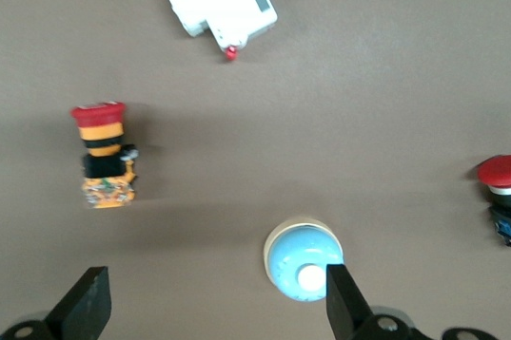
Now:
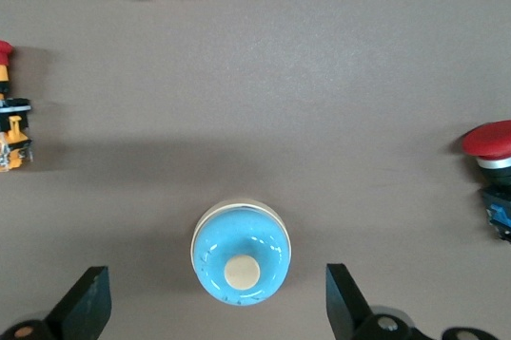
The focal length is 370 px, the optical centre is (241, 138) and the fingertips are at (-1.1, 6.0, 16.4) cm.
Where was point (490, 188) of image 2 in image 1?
[498, 207]
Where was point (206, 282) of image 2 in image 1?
[281, 285]
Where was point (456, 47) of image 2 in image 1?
[474, 96]
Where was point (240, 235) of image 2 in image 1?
[305, 248]
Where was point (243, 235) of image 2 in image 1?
[307, 248]
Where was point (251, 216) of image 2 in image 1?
[312, 232]
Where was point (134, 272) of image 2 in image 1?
[220, 277]
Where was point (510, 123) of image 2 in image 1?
out of view
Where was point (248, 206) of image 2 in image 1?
[309, 225]
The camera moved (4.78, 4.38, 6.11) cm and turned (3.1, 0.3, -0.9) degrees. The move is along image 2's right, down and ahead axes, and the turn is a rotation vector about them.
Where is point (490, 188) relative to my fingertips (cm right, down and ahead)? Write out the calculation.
In image 1: (498, 207)
Lens distortion: small
Corrected for the turn = (498, 207) rotated by (-3.1, -0.3, 0.9) degrees = (497, 232)
Shift in y = 232 - 188 = 44 px
Pixels from centre = 232 - 138 = 94 px
Depth = (focal length · move down - pixels from centre · move ahead) / shift = (370 · 4.38 - 94 · 6.11) / 44 = (1620.6 - 574.34) / 44 = 1046.26 / 44 = 23.8 cm
Right of the camera ≈ 16.2 cm
Down from the camera ≈ 3.3 cm
From the fingertips = (right, down, depth) - fingertips = (16.2, 3.3, 23.8) - (-1.1, 6.0, 16.4) = (17.3, -2.7, 7.4) cm
Is that point where the fingertips would close? no
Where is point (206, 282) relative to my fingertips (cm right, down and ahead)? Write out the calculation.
In image 1: (281, 285)
Lens distortion: small
Corrected for the turn = (281, 285) rotated by (-3.1, -0.3, 0.9) degrees = (277, 309)
Shift in x = 277 - 206 = 71 px
Pixels from centre = 277 - 241 = 36 px
Depth = (focal length · move right - pixels from centre · move ahead) / shift = (370 · 4.78 - 36 · 6.11) / 71 = (1768.6 - 219.96) / 71 = 1548.64 / 71 = 21.8 cm
Right of the camera = (x - centre x) · depth / focal length = (206 - 241) · 21.8 / 370 = -2.1 cm
Down from the camera = (y - centre y) · depth / focal length = (282 - 138) · 21.8 / 370 = 8.5 cm
From the fingertips = (right, down, depth) - fingertips = (-2.1, 8.5, 21.8) - (-1.1, 6.0, 16.4) = (-1.0, 2.5, 5.4) cm
Is that point where the fingertips would close? no
